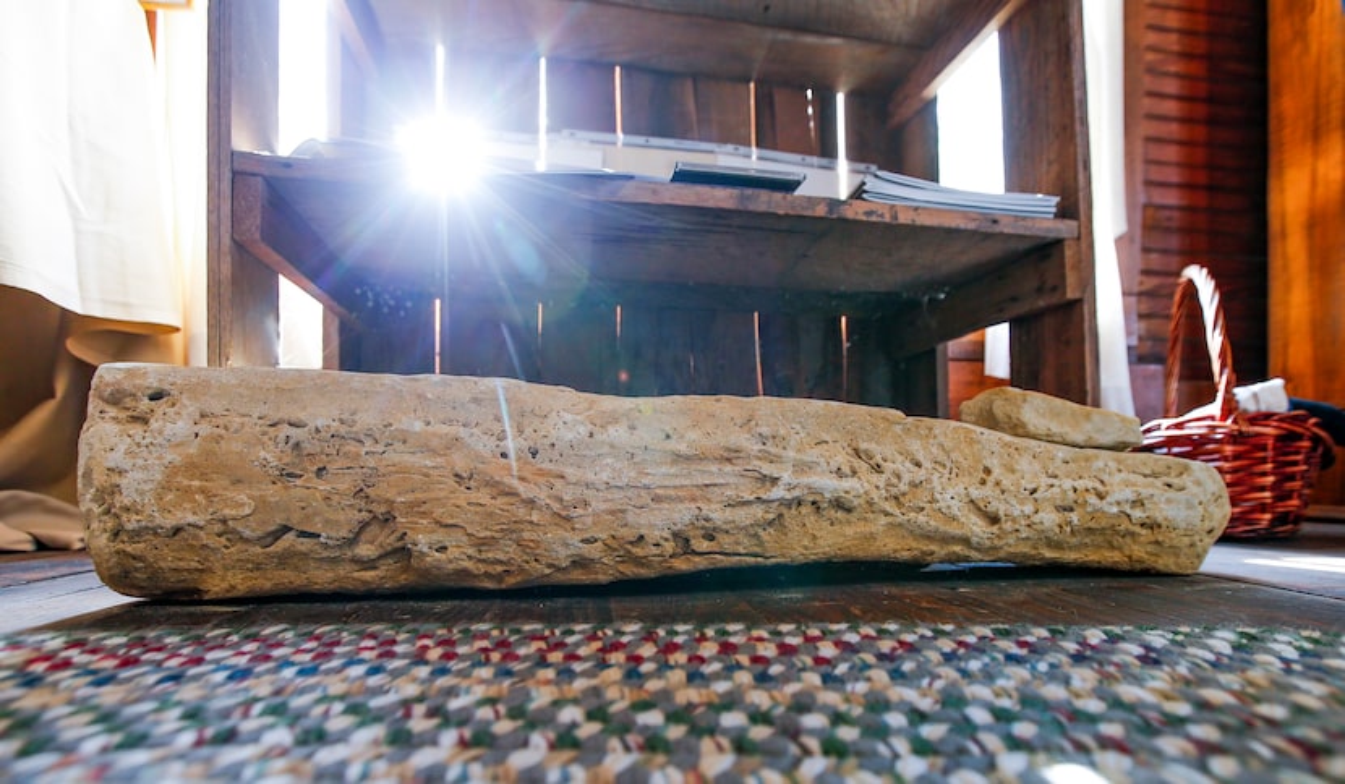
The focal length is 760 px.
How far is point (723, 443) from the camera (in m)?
0.576
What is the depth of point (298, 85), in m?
0.924
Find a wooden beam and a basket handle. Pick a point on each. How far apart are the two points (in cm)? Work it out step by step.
Wooden beam: at (990, 300), depth ≈ 96.1 cm
Basket handle: at (1214, 339), depth ≈ 87.7 cm
Difference in the image plane ≈ 22.9 cm
Depth difference = 96.1 − 87.7 = 8.4 cm
Straight-line distance = √(difference in the image plane² + depth difference²) = √(22.9² + 8.4²) = 24.4 cm
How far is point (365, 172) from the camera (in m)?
0.723
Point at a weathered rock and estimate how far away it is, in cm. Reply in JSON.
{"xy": [582, 486], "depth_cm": 55.6}
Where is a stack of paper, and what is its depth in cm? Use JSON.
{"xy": [952, 196], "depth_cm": 82.5}
